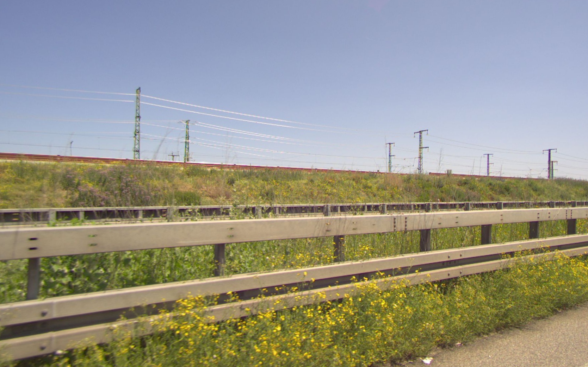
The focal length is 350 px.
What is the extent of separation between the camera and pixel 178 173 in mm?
30224

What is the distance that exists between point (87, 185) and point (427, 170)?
43463mm

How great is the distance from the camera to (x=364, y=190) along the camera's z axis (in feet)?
115

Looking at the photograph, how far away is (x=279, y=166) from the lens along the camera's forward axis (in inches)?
1422

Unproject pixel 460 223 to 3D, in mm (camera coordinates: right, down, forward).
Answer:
(2151, 492, 4453)

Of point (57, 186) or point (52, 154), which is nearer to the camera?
point (57, 186)

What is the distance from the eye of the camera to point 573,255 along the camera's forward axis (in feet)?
17.9

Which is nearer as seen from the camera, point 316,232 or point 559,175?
point 316,232

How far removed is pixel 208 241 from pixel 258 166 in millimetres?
34668

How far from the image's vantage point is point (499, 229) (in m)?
7.25

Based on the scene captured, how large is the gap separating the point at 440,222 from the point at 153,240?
130 inches

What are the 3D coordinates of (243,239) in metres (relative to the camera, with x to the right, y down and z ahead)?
(-0.43, 0.46, 2.97)

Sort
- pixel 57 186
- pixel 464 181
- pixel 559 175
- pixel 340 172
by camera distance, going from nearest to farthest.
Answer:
1. pixel 57 186
2. pixel 340 172
3. pixel 464 181
4. pixel 559 175

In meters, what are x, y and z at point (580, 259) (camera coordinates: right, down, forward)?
(4.43, 1.13, 5.32)

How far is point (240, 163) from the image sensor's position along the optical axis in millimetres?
36104

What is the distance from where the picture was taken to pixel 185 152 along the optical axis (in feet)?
224

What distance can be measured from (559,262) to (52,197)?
979 inches

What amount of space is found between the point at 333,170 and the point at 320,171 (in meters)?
2.09

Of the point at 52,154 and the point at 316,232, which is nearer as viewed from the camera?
the point at 316,232

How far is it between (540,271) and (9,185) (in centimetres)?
2617

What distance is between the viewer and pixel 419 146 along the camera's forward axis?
66924 mm

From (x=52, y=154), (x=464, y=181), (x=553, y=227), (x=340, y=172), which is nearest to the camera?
(x=553, y=227)

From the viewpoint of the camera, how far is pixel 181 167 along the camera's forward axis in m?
30.9
